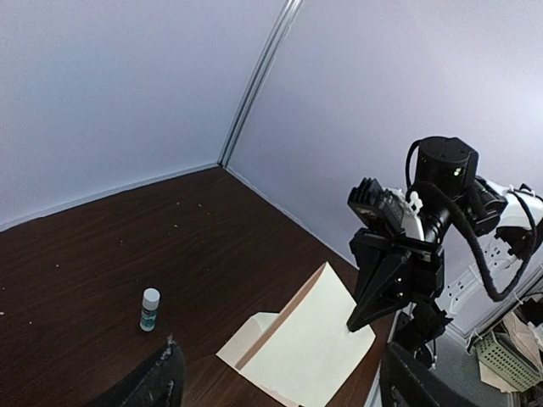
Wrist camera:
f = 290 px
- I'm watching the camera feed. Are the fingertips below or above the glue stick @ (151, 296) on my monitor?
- Below
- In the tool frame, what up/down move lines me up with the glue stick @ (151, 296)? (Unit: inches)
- 6.5 in down
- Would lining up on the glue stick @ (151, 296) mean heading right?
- Nope
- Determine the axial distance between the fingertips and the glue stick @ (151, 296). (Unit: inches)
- 8.4 in
